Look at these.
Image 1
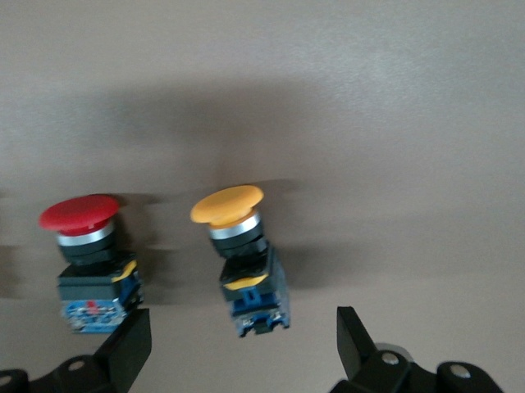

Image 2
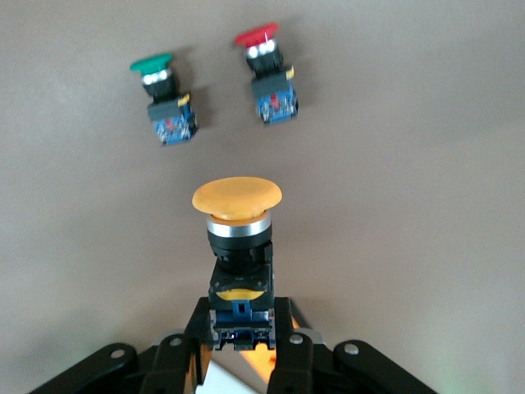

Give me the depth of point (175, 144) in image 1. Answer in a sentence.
Point (175, 144) in image 1 appears at a camera distance of 18.4 centimeters.

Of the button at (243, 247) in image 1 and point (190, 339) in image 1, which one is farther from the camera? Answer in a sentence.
Comparing the button at (243, 247) in image 1 and point (190, 339) in image 1, the more distant object is point (190, 339) in image 1.

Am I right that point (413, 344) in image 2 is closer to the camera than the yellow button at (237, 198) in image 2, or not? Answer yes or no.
no

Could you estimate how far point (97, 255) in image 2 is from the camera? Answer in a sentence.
The picture puts point (97, 255) in image 2 at a depth of 44.4 centimeters.

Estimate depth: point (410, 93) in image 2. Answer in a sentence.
The distance between the lens and point (410, 93) in image 2 is 28.9 centimeters.

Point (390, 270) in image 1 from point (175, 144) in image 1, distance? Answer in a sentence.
The distance from point (390, 270) in image 1 to point (175, 144) in image 1 is 15.5 centimeters.

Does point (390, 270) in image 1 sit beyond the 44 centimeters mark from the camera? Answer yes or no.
no

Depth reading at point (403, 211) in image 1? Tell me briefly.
The depth of point (403, 211) in image 1 is 19.2 centimeters.

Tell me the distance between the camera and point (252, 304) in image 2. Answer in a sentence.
From where the picture was taken, point (252, 304) in image 2 is about 14.0 centimeters away.

